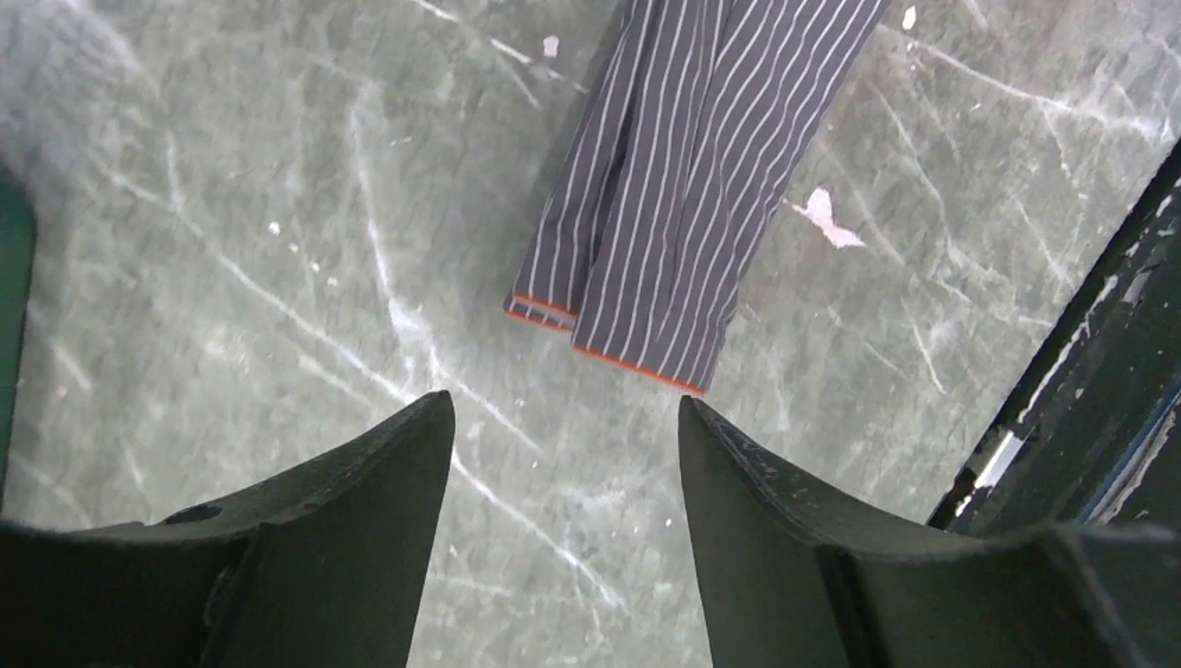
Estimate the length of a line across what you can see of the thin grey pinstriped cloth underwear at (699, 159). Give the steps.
True size ~ 8.7 cm
Edge pixels: (588, 107), (781, 197)
Size in the image = sqrt((781 - 588)**2 + (197 - 107)**2) = 213 px
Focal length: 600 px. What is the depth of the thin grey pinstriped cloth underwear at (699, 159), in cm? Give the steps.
Depth = focal length * true size / size in the image = 600 * 8.7 / 213 = 24.5 cm
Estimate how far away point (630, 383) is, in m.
0.261
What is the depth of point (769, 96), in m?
0.238
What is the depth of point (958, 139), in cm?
24.9
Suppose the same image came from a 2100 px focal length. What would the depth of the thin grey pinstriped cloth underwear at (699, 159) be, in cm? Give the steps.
Depth = focal length * true size / size in the image = 2100 * 8.7 / 213 = 85.8 cm
